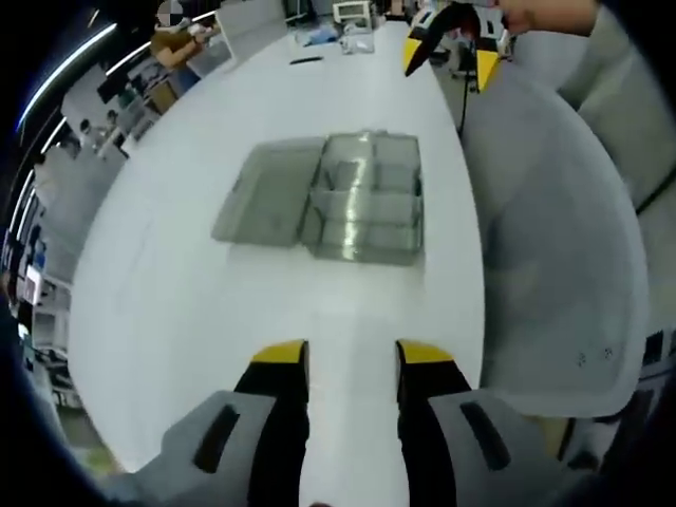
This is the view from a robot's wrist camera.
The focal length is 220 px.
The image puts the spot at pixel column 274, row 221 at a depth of 24.4 cm.
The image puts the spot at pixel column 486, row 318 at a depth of 21.0 cm.
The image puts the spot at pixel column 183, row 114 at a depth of 57.5 cm.
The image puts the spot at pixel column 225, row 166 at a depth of 35.3 cm.
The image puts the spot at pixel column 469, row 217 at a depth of 25.1 cm.
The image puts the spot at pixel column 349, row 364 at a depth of 20.0 cm.
